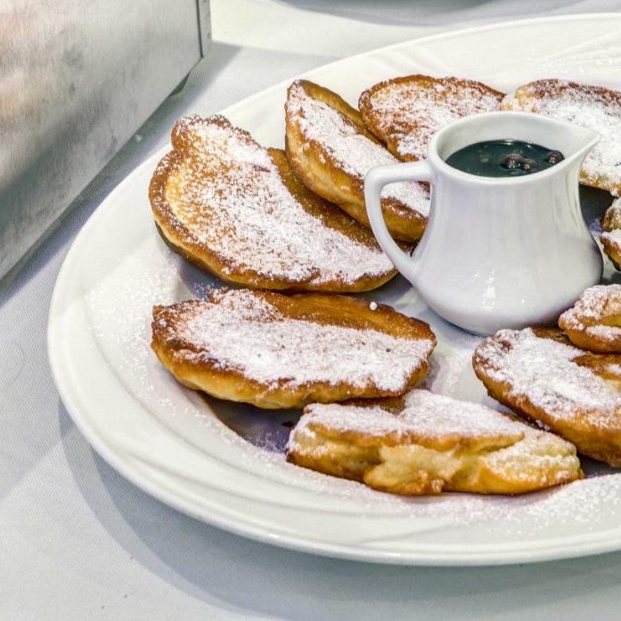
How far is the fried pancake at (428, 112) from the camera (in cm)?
129.3
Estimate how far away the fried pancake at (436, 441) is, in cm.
108.7
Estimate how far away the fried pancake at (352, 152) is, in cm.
123.3
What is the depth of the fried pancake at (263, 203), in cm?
121.9
